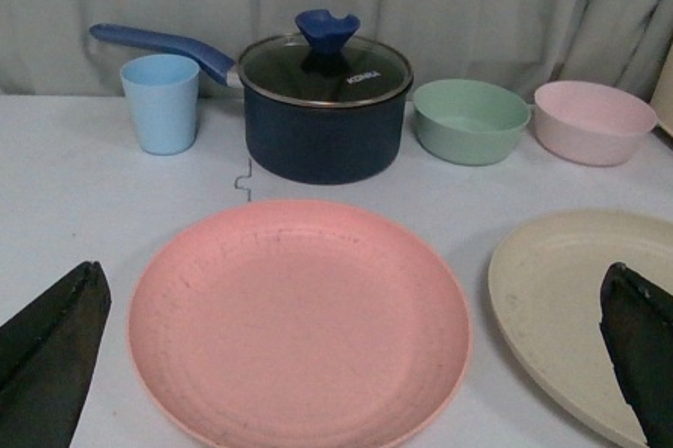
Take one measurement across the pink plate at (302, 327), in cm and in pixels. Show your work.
Actual span ≈ 22.0 cm
Edge pixels: (129, 333), (470, 333)
Apparent span = 470 - 129 = 341 px
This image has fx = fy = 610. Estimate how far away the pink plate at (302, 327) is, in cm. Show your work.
Depth = focal length · actual span / apparent span = 610 · 22.0 / 341 = 39.4 cm
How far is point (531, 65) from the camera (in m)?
0.693
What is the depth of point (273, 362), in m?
0.397
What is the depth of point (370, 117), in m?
0.539
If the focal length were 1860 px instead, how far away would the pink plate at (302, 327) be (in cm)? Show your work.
Depth = focal length · actual span / apparent span = 1860 · 22.0 / 341 = 120.0 cm
